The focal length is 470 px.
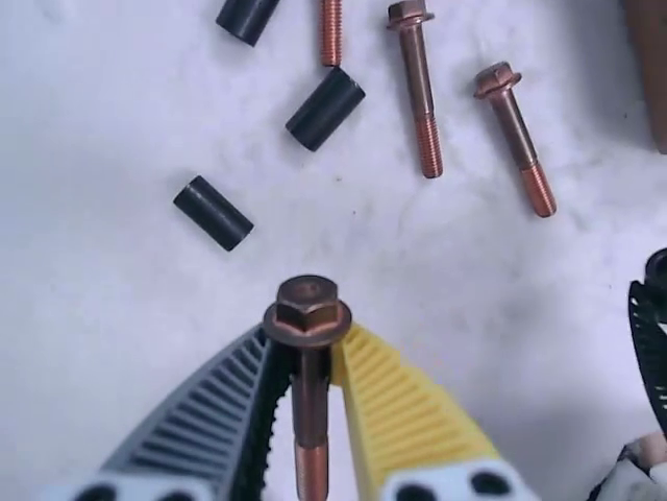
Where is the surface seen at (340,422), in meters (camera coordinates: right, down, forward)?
(0.003, 0.090, 0.252)

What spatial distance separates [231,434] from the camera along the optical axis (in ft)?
0.29

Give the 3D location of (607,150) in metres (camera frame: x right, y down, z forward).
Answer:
(0.127, -0.047, 0.220)

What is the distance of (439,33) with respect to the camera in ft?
0.67

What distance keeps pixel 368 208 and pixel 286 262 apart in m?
0.05

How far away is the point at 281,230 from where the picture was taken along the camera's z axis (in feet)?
0.74

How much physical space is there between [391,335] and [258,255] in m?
0.08

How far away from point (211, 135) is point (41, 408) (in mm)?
172

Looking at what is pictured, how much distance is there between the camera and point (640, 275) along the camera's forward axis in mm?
236

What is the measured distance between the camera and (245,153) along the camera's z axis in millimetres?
217

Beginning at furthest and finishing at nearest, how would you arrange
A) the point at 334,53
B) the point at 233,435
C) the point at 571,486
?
the point at 571,486 → the point at 334,53 → the point at 233,435

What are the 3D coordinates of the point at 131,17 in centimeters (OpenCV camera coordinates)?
(-8.7, -10.1, 20.2)

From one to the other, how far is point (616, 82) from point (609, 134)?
22mm

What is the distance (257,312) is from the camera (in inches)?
9.34

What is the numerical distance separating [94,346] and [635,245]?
0.902 feet

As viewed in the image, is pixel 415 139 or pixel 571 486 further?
pixel 571 486

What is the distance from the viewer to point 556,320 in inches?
9.47

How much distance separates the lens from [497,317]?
9.44 inches

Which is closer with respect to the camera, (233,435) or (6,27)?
(233,435)

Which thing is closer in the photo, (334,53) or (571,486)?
(334,53)

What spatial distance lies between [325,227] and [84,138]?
0.12 meters

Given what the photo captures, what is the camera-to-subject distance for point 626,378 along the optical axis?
249 mm

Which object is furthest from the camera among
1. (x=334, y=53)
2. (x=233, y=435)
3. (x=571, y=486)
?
(x=571, y=486)
